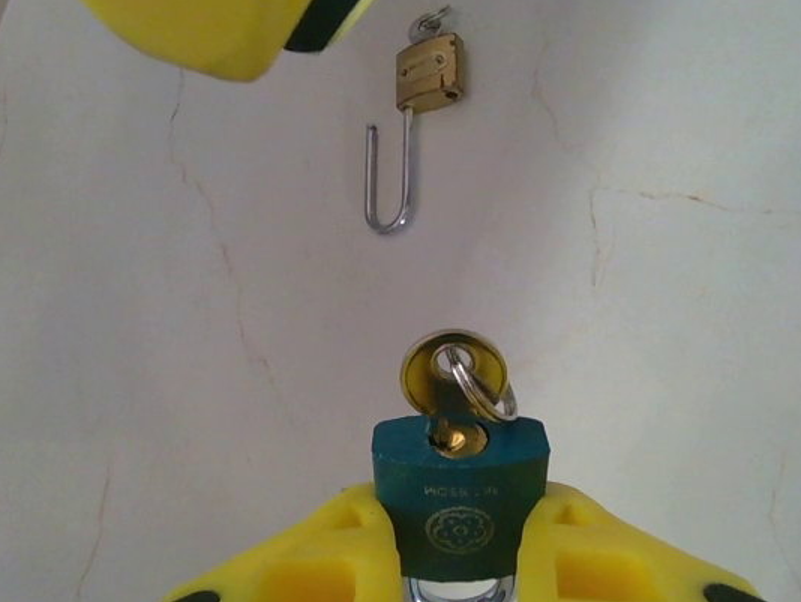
required jaw opening for the teal padlock located at (456,509) (inches): 0.9
the teal padlock located at (456,509) camera range (inches): 3.1
